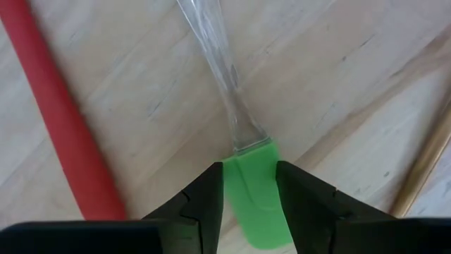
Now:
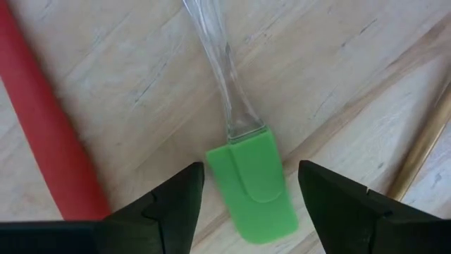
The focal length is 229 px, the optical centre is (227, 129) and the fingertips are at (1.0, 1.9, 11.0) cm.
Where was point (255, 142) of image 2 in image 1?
[259, 153]
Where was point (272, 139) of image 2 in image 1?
[276, 149]
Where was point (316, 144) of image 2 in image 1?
[319, 153]
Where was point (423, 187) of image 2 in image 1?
[433, 195]
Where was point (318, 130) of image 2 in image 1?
[322, 140]
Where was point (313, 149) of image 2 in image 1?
[317, 158]
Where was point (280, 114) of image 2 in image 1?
[284, 126]
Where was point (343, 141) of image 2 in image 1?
[346, 151]
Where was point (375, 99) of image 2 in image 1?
[379, 109]
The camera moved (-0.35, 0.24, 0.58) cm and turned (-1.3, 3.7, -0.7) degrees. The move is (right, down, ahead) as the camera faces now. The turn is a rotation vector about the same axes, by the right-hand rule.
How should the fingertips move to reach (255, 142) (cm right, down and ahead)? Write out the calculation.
Same point in image 1: (259, 153)
Lens distortion: small
With the camera's turn undone = (259, 153) rotated by (1.3, -3.7, 0.7) degrees = (244, 148)
Parallax in x = 244 − 255 = -11 px
Pixels from centre = 244 − 227 = 17 px
Depth = (focal length × move right − pixels from centre × move ahead) ÷ parallax = (229 × (-0.35) − 17 × 0.58) ÷ (-11) = (-80.15 − 9.86) ÷ (-11) = -90.01 ÷ (-11) = 8.2 cm
Right of the camera = (x − centre x) × depth ÷ focal length = (255 − 227) × 8.2 ÷ 229 = 1.0 cm
Down from the camera = (y − centre y) × depth ÷ focal length = (142 − 129) × 8.2 ÷ 229 = 0.5 cm
Offset = (right, down, depth) − fingertips = (1.0, 0.5, 8.2) − (1.0, 1.9, 11.0) = (0.0, -1.4, -2.8) cm
Would the fingertips close on that exact spot? no
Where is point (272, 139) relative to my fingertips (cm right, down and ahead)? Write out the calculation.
Same point in image 1: (276, 149)
Lens distortion: small, but the shift is too small to rely on once the turn is undone
Depth ≈ 9.0 cm
Right of the camera = (x − centre x) × depth ÷ focal length = (272 − 227) × 9.0 ÷ 229 = 1.8 cm
Down from the camera = (y − centre y) × depth ÷ focal length = (139 − 129) × 9.0 ÷ 229 = 0.4 cm
Offset = (right, down, depth) − fingertips = (1.8, 0.4, 9.0) − (1.0, 1.9, 11.0) = (0.8, -1.5, -2.0) cm
Would the fingertips close on that exact spot? no
